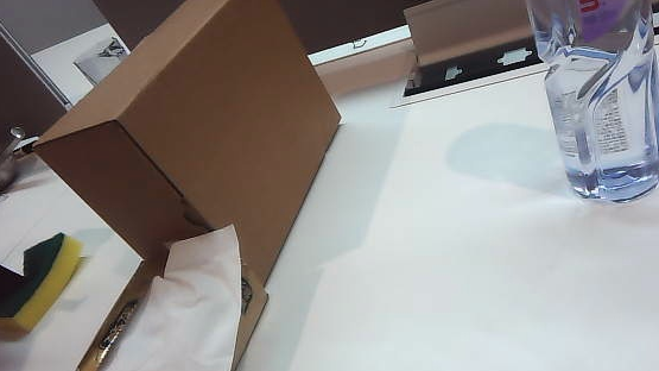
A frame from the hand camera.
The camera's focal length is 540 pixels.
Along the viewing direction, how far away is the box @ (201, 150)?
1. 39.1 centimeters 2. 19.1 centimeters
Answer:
1
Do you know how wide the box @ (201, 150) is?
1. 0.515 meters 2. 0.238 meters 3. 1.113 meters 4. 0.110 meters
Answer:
2
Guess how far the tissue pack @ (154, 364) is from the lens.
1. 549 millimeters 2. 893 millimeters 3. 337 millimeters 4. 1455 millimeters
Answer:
3
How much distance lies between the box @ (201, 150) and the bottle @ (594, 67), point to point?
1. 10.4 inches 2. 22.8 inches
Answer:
1
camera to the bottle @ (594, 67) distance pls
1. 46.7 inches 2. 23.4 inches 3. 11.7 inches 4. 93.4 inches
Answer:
3
